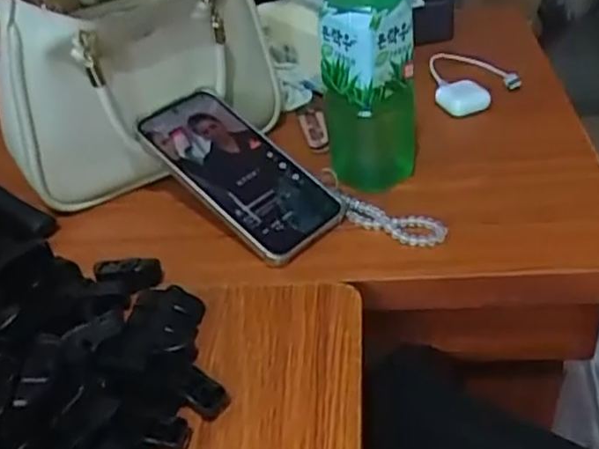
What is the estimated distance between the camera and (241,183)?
52.1 cm

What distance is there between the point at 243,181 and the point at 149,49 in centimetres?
13.7

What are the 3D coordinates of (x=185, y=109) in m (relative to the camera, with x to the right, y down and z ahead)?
(-0.093, -0.094, 0.556)

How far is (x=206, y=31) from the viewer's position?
1.793 feet

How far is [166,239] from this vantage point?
53.0 cm

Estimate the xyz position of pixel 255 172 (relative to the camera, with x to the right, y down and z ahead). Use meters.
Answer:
(-0.034, -0.040, 0.528)

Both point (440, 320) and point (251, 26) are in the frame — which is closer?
point (440, 320)

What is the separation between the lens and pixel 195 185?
0.514 m

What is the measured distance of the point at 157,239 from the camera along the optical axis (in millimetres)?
535

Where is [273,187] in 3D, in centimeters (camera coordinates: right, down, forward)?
(-2.0, -2.9, 52.1)

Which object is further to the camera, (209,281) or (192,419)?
(209,281)

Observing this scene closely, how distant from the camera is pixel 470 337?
0.522m

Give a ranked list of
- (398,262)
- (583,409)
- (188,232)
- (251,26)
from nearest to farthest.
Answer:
1. (398,262)
2. (188,232)
3. (251,26)
4. (583,409)

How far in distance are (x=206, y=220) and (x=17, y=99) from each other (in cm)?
17.0

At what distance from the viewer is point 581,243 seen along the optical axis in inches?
18.69

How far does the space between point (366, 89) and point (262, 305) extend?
0.173 metres

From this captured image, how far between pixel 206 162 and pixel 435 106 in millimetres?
231

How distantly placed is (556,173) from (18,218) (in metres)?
0.434

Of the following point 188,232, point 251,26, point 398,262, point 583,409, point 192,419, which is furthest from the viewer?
point 583,409

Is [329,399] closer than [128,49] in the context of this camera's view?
Yes

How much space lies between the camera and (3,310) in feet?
1.390

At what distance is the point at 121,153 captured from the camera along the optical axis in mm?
544

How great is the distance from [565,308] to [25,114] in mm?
431
